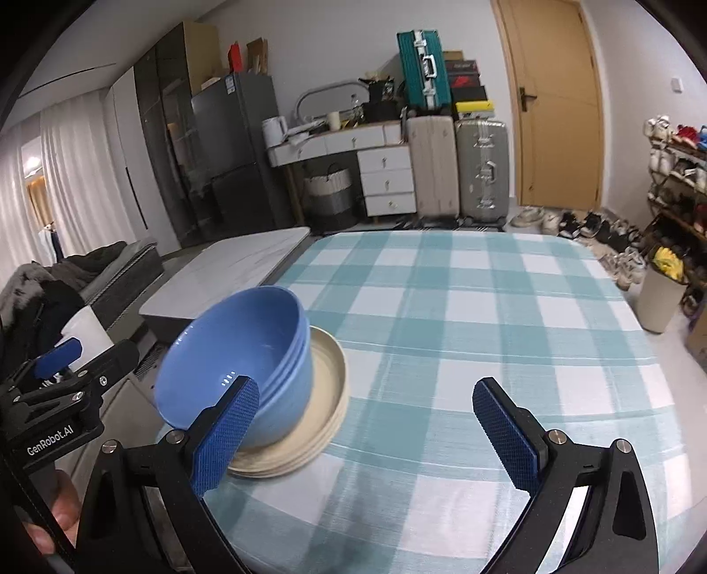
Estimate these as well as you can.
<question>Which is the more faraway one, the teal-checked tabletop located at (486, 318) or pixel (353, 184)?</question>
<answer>Pixel (353, 184).</answer>
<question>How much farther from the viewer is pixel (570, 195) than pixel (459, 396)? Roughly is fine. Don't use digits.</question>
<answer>One hundred forty-nine centimetres.</answer>
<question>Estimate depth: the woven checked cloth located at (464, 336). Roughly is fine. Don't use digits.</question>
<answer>Thirty-five centimetres.</answer>
